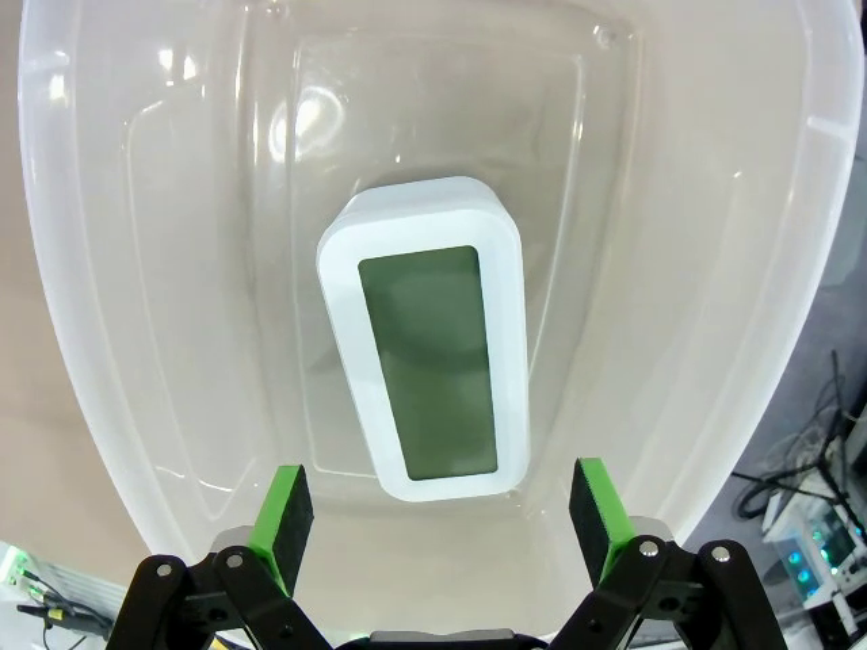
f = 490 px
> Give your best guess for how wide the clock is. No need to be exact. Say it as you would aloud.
Three inches
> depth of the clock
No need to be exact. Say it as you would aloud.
Eight inches
